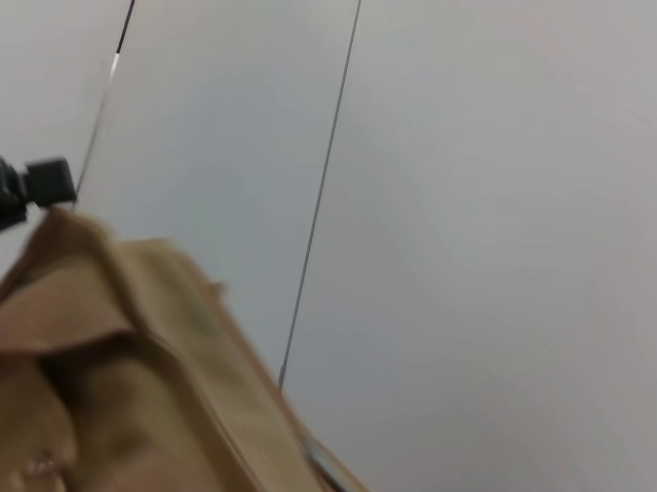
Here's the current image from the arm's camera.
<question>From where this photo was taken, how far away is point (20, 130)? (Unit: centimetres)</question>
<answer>Roughly 81.1 cm.</answer>
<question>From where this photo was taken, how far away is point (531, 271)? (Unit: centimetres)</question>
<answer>Roughly 52.6 cm.</answer>
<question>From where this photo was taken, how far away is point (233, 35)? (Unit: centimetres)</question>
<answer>Roughly 80.2 cm.</answer>
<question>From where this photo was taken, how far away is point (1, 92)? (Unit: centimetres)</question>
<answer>Roughly 78.8 cm.</answer>
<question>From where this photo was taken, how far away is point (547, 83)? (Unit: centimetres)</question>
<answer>Roughly 56.9 cm.</answer>
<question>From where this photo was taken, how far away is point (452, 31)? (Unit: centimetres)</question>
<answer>Roughly 64.2 cm.</answer>
